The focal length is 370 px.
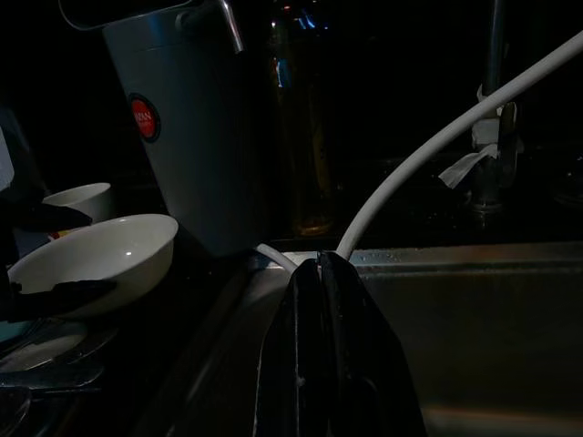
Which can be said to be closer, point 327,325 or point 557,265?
point 327,325

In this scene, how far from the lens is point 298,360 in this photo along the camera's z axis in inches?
2.65

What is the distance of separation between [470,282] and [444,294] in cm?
3.2

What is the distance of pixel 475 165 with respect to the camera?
360 mm

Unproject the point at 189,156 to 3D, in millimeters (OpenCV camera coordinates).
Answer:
(-100, -55, 362)

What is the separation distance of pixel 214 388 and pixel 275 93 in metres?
0.282

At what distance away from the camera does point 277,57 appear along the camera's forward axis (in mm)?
359

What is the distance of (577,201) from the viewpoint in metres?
0.367

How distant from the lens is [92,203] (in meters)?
0.439

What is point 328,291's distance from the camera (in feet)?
0.280

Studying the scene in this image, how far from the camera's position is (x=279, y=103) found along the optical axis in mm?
375

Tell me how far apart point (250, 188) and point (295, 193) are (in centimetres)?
5.3

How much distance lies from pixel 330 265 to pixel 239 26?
19.1 cm

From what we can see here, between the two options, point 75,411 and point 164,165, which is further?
point 164,165

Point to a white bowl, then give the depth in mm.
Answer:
(96, 259), 375 mm

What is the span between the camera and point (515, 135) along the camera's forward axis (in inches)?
12.53

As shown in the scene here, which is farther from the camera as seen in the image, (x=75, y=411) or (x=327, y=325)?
(x=75, y=411)

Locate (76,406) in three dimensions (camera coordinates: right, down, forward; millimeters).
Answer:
(-129, 117, 217)
